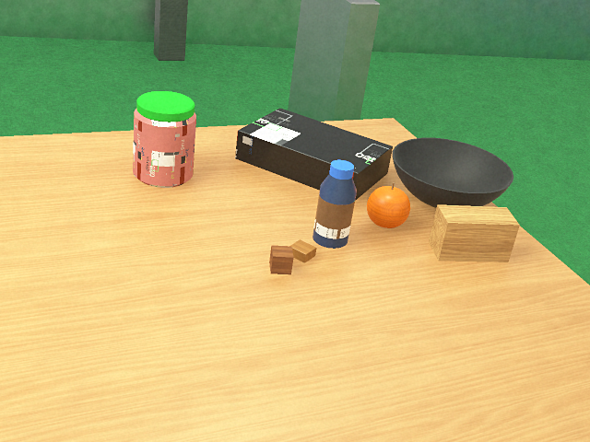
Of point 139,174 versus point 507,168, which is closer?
point 139,174

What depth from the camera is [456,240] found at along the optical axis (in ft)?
3.379

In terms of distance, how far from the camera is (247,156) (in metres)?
1.217

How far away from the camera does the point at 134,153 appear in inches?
44.00

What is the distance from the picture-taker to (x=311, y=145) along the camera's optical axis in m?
1.190

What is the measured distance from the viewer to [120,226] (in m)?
1.021

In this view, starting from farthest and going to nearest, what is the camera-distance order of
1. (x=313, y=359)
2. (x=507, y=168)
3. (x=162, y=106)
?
(x=507, y=168)
(x=162, y=106)
(x=313, y=359)

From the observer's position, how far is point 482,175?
4.030 ft

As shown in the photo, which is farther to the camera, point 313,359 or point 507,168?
point 507,168

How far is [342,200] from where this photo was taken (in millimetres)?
1002

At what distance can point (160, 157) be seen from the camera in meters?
1.093

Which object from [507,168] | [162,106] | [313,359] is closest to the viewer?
[313,359]

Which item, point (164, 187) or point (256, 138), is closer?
point (164, 187)

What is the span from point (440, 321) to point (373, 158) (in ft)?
1.099

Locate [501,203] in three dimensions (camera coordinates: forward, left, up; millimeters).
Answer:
(2855, -757, 62)

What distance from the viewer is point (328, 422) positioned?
29.98 inches

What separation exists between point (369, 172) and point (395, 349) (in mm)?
370

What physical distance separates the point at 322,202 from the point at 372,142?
0.253 meters

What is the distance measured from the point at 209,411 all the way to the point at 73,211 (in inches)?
15.81

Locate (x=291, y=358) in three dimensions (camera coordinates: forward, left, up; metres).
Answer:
(0.836, 0.003, -0.146)

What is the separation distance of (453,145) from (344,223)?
32.4 centimetres

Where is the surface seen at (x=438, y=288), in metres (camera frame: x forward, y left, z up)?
(0.985, -0.180, -0.085)

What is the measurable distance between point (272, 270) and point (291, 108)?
175.2 cm
